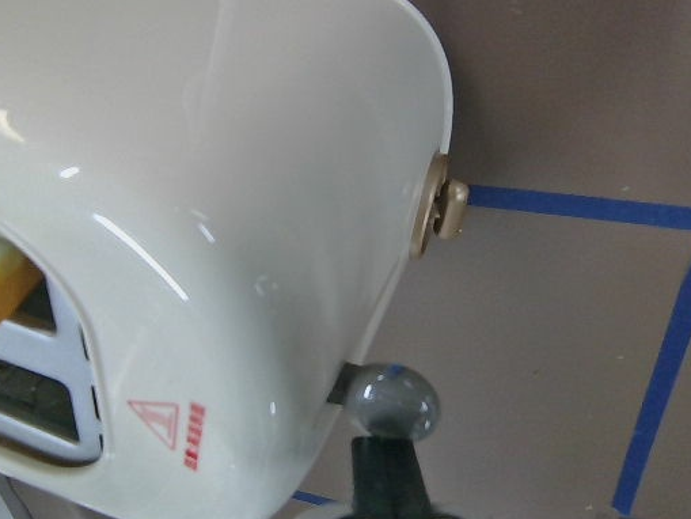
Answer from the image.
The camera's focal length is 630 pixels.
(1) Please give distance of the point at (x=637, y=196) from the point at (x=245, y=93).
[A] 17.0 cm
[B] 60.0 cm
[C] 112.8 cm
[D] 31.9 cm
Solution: A
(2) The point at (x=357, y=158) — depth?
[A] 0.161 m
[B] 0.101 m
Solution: A
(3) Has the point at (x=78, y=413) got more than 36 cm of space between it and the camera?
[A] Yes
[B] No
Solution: B
